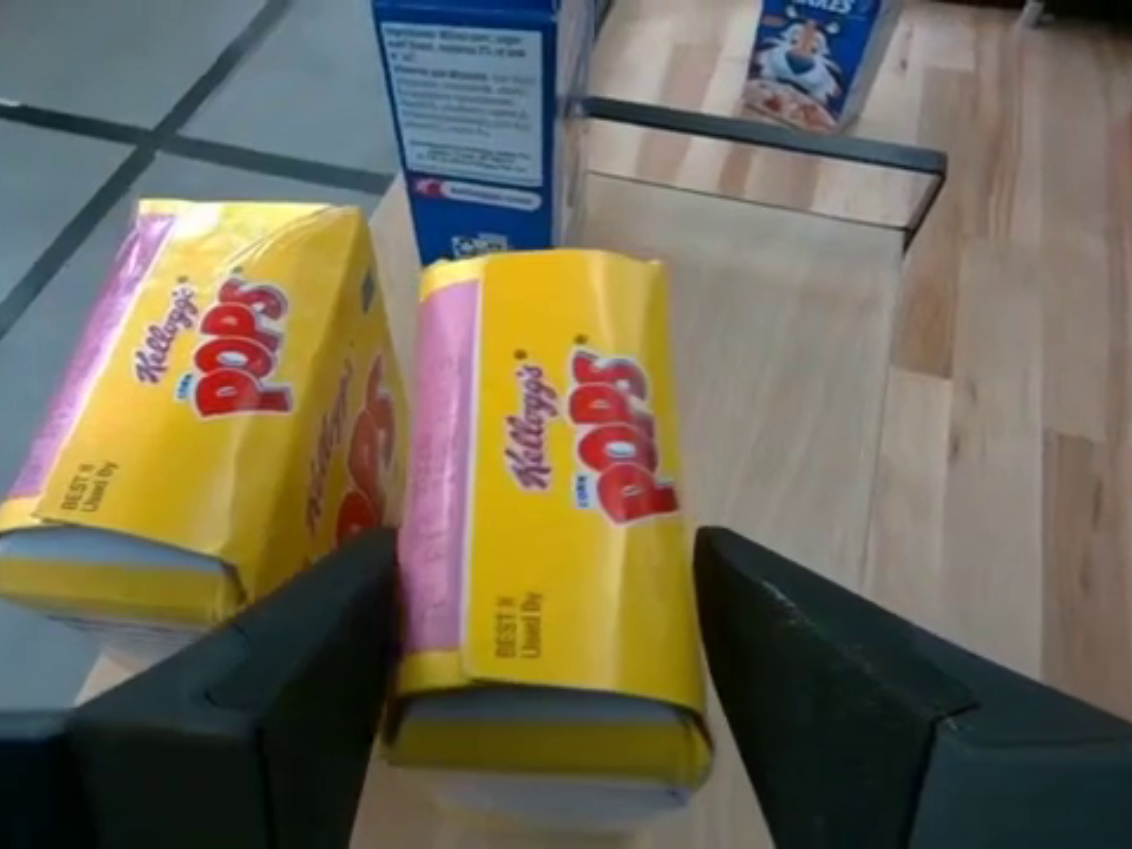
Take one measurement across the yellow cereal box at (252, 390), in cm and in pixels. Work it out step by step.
Actual size ≈ 7.9 cm
Endpoints: (128, 651), (340, 209)
Size in the image = √((340 − 128)² + (651 − 209)²) = 490 px
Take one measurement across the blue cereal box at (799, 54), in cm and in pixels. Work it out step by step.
Actual size ≈ 8.0 cm
Endpoints: (755, 45), (877, 70)
Size in the image = √((877 − 755)² + (70 − 45)²) = 125 px
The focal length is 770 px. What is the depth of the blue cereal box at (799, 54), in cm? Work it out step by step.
Depth = focal length × actual size / size in the image = 770 × 8.0 / 125 = 49.3 cm
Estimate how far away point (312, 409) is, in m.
0.118
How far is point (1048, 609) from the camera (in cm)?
34.8
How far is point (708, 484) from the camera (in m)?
0.232
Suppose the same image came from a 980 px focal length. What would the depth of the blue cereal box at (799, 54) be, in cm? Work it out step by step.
Depth = focal length × actual size / size in the image = 980 × 8.0 / 125 = 62.7 cm
